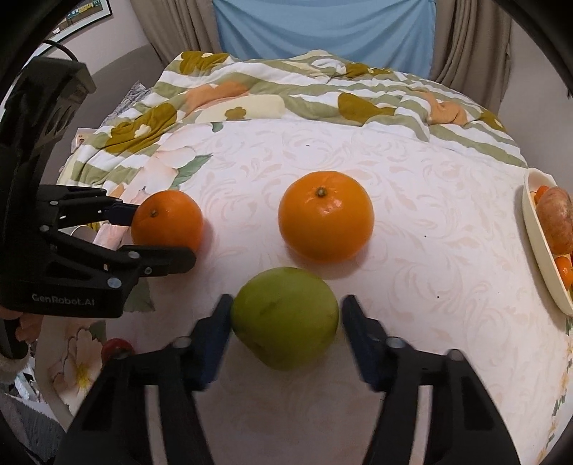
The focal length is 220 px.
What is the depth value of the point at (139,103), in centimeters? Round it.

The camera sees the point at (139,103) at a depth of 67cm.

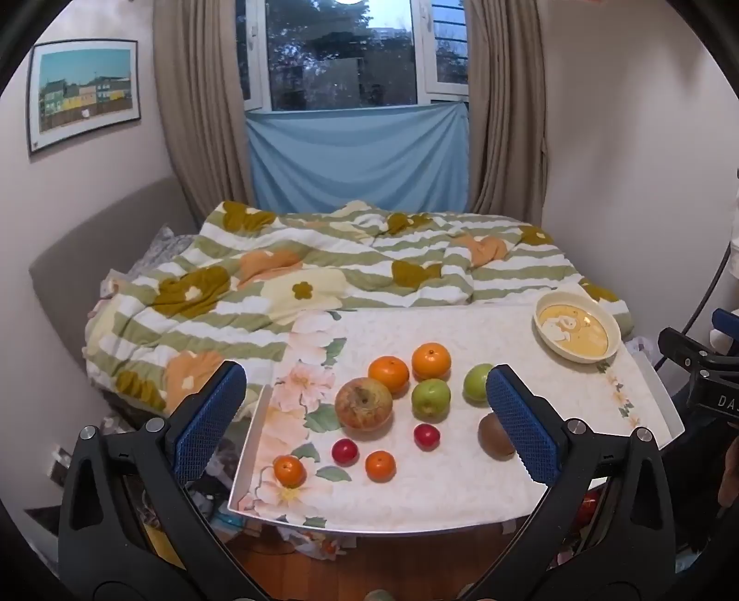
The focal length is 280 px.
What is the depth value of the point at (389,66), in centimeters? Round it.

The camera sees the point at (389,66) at a depth of 126cm.

